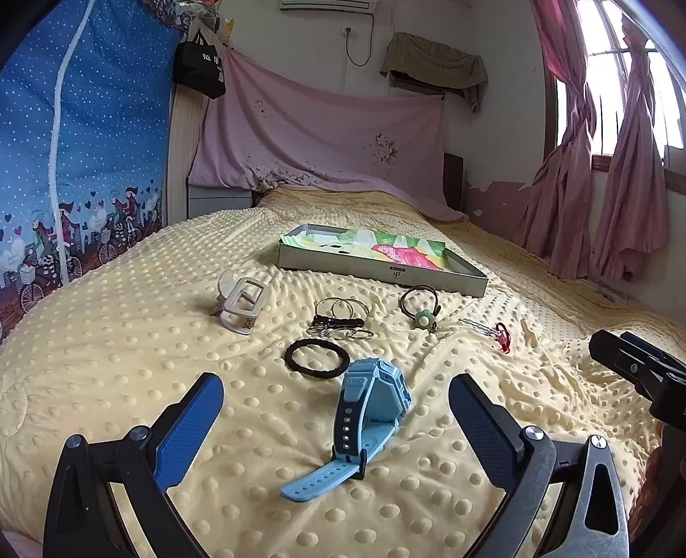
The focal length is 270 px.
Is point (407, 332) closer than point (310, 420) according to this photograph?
No

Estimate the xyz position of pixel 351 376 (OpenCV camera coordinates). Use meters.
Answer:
(0.006, 0.063, 0.168)

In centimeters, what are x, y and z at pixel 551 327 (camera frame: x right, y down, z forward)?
(48.2, 10.0, 48.4)

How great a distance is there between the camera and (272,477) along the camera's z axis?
0.403 ft

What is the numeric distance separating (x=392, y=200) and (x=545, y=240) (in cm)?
83.4

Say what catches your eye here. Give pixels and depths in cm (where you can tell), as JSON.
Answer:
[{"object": "black hair tie", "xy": [317, 359]}, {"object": "green bead", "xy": [424, 320], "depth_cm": 29.9}, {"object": "shallow grey box", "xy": [380, 266], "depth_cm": 39.2}, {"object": "blue patterned wardrobe", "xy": [68, 167]}, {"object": "silver clip", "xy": [499, 335], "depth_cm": 28.8}, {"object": "light blue watch", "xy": [363, 414]}]

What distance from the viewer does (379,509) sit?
0.358 ft

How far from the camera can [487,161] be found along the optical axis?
1.575 m

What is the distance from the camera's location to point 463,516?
0.093 meters

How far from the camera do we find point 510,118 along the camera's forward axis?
124.5cm

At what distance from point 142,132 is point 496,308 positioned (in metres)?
1.295

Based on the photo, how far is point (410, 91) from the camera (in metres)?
1.653

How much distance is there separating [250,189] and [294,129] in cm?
57.7

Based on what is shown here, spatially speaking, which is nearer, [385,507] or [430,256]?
[385,507]

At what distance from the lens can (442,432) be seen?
0.156 m

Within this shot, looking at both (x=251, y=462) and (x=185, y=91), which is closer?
(x=251, y=462)

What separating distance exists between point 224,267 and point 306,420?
0.279 meters

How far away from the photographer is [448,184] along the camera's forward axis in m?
1.846
